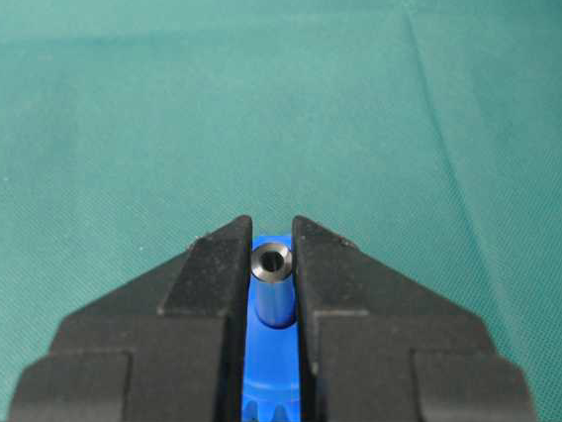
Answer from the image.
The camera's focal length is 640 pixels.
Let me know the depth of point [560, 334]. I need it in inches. About 9.3 in
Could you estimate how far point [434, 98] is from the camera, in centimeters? About 28.9 cm
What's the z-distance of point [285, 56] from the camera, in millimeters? About 299 mm
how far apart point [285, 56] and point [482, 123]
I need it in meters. About 0.094 m
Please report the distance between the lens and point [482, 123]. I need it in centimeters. About 28.3 cm
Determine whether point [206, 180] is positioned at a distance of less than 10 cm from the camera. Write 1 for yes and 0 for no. 0
